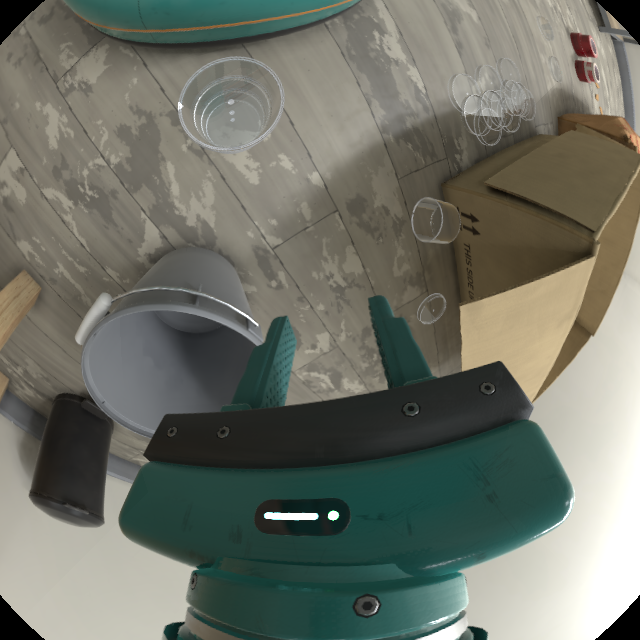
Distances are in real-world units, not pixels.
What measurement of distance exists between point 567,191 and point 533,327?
258 mm

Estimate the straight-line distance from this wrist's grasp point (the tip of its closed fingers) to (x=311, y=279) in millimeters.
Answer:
412

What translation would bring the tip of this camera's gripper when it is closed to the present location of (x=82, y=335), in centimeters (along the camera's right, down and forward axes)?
(-28.5, 1.8, 5.3)

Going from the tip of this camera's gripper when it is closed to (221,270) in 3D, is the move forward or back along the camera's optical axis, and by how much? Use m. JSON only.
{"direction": "forward", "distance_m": 0.230}

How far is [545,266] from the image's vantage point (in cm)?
32.2

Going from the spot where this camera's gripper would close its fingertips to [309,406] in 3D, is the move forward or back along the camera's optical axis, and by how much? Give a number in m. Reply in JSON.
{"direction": "back", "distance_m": 0.087}

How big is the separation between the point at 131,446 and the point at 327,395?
32.21 inches

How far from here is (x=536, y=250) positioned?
0.327 metres

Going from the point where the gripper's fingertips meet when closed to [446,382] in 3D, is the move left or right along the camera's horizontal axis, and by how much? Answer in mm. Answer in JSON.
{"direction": "right", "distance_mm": 26}

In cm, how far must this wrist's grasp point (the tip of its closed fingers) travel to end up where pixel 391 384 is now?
7.3

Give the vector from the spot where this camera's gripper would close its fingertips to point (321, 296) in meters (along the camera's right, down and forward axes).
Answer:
(-0.003, -0.055, 0.437)

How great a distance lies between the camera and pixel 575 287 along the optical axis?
245 millimetres

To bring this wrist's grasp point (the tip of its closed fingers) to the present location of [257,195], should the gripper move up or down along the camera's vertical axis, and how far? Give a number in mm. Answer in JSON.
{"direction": "up", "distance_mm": 224}

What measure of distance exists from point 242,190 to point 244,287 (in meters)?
0.201

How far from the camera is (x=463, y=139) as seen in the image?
16.96 inches

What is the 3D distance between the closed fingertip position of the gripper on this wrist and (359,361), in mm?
652

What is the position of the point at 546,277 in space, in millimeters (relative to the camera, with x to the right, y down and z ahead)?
(301, -56, 240)

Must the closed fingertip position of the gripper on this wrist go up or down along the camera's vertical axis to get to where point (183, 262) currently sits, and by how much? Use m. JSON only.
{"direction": "up", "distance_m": 0.087}

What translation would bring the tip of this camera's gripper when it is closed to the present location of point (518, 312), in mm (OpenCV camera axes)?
(281, -11, 138)

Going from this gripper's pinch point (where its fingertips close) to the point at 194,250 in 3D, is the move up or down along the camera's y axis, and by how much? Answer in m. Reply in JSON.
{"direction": "up", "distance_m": 0.125}
